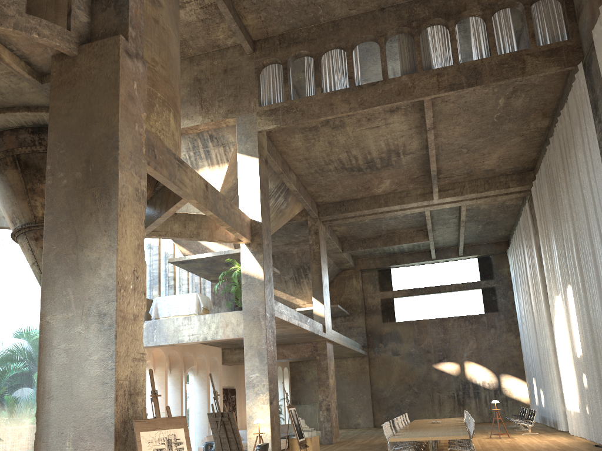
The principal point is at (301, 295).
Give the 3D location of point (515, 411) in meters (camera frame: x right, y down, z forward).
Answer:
(10.85, 5.89, 26.17)

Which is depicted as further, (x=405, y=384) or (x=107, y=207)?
(x=405, y=384)

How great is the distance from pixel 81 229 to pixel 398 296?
23920mm

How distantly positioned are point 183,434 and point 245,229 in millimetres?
7610

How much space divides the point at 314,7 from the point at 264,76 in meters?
2.19

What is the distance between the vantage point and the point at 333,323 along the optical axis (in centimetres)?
2929

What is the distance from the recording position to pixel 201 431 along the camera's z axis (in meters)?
18.5

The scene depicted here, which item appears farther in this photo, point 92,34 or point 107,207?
point 92,34

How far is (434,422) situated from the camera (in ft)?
49.7

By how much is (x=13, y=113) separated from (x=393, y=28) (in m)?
9.48

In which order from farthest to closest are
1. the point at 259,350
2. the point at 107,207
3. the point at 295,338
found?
the point at 295,338 > the point at 259,350 > the point at 107,207

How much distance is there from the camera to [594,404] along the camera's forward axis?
1354 centimetres

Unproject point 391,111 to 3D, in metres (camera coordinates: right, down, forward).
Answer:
(2.50, -5.11, 14.33)

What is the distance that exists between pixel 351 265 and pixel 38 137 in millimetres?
21306

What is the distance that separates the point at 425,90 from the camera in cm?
1274

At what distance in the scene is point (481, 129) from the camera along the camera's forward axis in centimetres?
1561

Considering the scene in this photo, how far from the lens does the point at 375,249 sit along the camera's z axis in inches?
1089

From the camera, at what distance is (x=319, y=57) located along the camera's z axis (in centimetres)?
1385

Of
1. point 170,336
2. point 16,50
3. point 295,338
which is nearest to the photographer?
point 16,50

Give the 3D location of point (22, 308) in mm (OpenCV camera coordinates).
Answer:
(-27207, 1299, 50390)

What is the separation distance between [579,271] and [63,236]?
12.4 m

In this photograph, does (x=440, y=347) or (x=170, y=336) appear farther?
(x=440, y=347)

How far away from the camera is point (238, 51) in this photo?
14498mm
